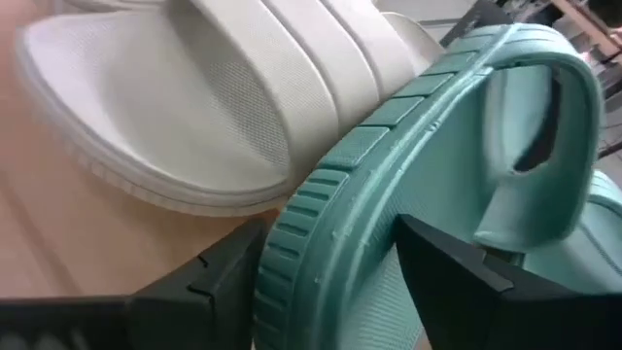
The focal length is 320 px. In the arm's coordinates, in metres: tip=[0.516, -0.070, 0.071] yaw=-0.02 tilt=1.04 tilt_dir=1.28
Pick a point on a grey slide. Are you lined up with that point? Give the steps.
Grey slide: at (204, 107)
Spot straight below the gripper: (340, 226)
Error right in the picture ≈ -0.053 m
Error up in the picture ≈ 0.042 m
Picture right, in the arm's axes = (cos(yaw), sin(yaw)) = (cos(-0.02), sin(-0.02)) = (1.000, -0.020)
Picture up, in the arm's axes = (-sin(yaw), cos(yaw)) = (0.020, 1.000)
Move = error right · picture right + error up · picture up = -0.053 · (1.000, -0.020) + 0.042 · (0.020, 1.000) = (-0.052, 0.043) m
New position = tip + move = (0.516, -0.070) + (-0.052, 0.043) = (0.464, -0.027) m
Distance to move = √((-0.052)² + 0.043²) = 0.067 m
Lined up (within 0.02 m)? 0.067 ≥ 0.02, so no
